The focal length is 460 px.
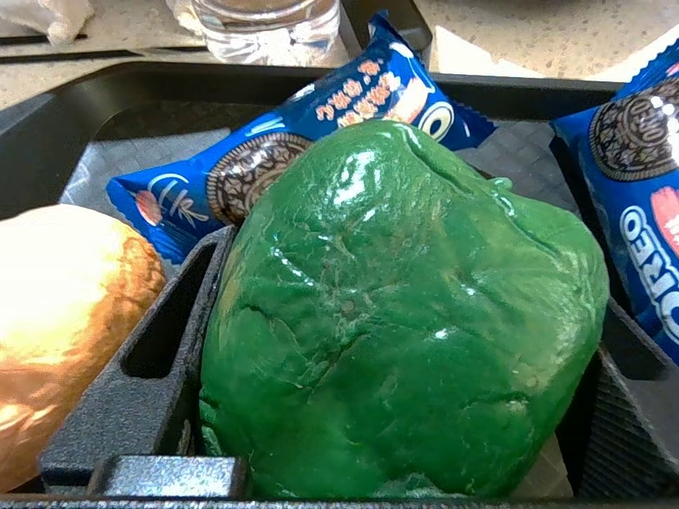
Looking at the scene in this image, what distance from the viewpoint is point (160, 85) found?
0.203 meters

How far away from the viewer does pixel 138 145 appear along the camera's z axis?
196 millimetres

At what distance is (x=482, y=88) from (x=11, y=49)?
25.0 centimetres

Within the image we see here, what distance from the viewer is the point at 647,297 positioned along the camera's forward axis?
126 millimetres

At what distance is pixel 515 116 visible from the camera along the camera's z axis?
190 millimetres

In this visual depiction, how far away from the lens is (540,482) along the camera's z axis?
125mm

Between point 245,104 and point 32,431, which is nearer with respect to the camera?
point 32,431

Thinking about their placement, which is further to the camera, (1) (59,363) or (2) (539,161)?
(2) (539,161)

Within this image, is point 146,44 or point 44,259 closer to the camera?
point 44,259

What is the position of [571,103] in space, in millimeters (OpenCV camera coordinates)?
(93, -61, 183)

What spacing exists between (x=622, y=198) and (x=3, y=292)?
165 millimetres

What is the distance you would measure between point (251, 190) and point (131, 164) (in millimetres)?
90

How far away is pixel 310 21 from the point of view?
0.659 ft

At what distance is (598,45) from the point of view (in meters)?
0.220

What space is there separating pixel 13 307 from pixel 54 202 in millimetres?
102

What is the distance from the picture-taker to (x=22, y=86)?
0.232 m

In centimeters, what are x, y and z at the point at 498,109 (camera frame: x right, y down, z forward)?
(6.6, -6.0, 19.0)
